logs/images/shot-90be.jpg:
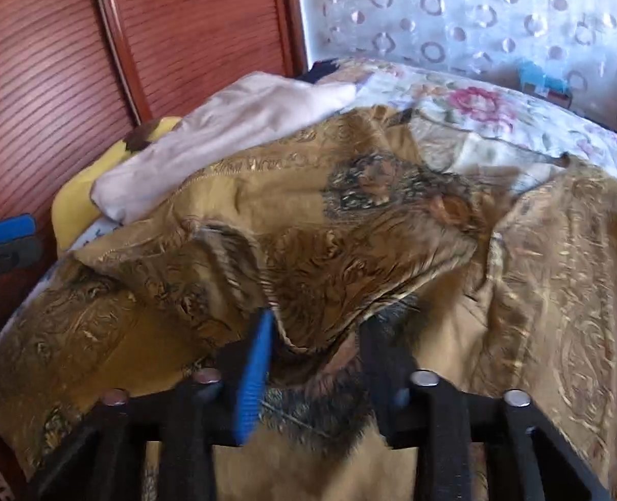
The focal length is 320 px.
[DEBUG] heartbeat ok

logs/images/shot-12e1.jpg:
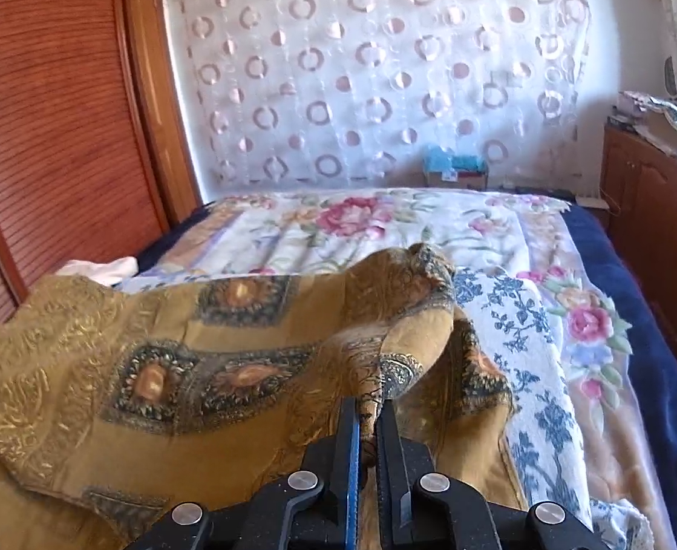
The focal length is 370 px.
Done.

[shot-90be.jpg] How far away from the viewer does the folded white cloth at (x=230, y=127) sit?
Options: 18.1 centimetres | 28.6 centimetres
28.6 centimetres
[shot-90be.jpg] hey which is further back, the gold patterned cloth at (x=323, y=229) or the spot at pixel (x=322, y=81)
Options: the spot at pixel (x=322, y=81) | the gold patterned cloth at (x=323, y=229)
the spot at pixel (x=322, y=81)
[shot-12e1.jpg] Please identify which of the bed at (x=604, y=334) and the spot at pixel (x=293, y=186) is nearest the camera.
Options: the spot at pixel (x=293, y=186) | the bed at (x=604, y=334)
the bed at (x=604, y=334)
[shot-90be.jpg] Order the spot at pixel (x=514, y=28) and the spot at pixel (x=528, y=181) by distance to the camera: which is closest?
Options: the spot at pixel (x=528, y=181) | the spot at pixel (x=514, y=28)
the spot at pixel (x=528, y=181)
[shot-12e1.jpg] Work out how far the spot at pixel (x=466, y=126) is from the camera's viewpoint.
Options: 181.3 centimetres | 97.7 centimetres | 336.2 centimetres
181.3 centimetres
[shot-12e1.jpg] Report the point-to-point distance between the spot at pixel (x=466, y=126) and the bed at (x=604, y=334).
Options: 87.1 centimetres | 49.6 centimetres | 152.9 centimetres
152.9 centimetres
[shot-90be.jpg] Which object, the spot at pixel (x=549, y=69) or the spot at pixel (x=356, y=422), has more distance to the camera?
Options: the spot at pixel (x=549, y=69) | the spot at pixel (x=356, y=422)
the spot at pixel (x=549, y=69)
